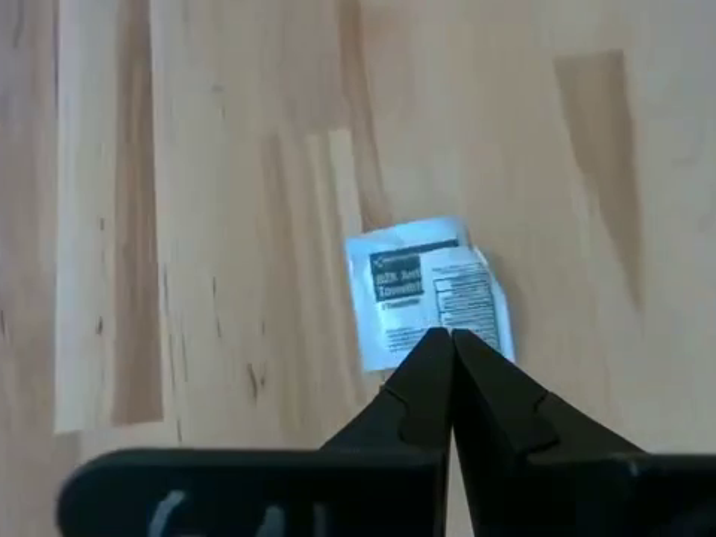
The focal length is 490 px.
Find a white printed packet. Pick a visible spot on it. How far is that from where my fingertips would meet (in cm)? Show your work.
Where the fingertips would meet: at (457, 357), depth ≈ 11.0 cm
White printed packet: at (424, 284), depth ≈ 19.3 cm
Ahead = object depth - fingertip depth = 19.3 - 11.0 = 8.3 cm
Right of the fingertips ≈ -0.5 cm
Down from the fingertips ≈ -1.5 cm
Distance = √(ahead² + right² + down²) = √(8.3² + (-0.5)² + (-1.5)²) = 8.4 cm
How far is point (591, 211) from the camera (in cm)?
19.8
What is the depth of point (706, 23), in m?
0.21
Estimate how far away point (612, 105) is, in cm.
20.8
